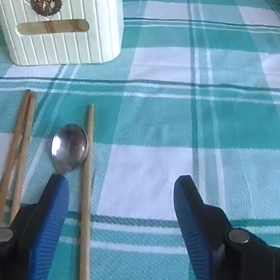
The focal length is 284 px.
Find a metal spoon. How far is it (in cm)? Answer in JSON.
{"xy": [69, 149], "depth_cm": 25.4}
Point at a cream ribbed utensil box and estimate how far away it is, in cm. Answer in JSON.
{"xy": [61, 14], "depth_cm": 32.7}
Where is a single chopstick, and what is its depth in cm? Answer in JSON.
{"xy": [87, 220], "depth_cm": 21.1}
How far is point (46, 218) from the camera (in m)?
0.088
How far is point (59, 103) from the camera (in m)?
0.321
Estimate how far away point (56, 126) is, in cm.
29.5
